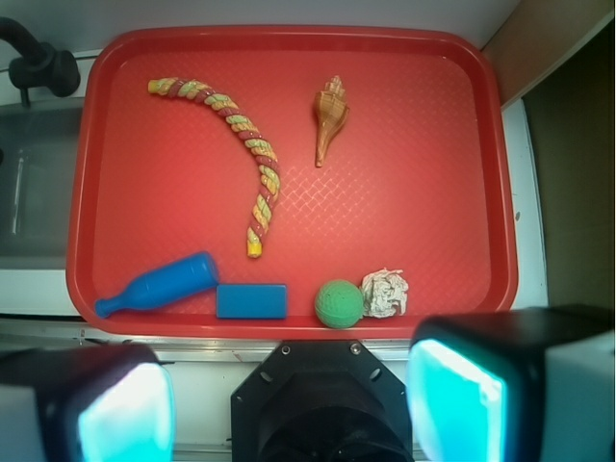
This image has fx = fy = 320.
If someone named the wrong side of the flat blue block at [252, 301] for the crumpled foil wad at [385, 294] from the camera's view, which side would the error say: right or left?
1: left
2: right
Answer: 1
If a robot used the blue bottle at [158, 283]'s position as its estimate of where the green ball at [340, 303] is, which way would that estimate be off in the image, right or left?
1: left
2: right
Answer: 1
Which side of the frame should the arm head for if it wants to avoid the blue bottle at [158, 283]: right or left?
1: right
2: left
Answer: 1
